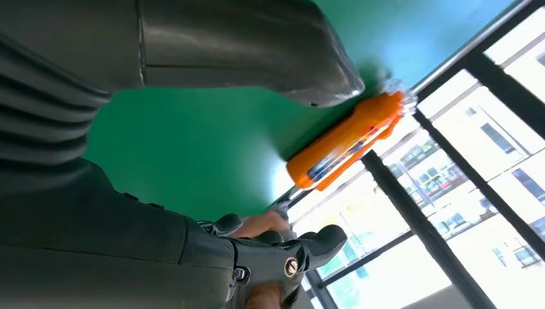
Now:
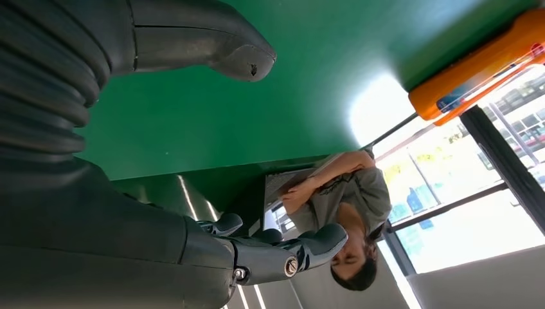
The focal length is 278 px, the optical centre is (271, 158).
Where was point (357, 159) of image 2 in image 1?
[269, 222]
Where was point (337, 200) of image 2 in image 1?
hidden
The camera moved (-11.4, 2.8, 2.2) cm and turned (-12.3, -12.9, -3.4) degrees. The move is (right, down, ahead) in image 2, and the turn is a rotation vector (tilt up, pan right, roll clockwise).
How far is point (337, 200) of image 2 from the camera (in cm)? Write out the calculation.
Same point in image 1: hidden, so can't triangulate
Depth by eye ~ 120.8 cm
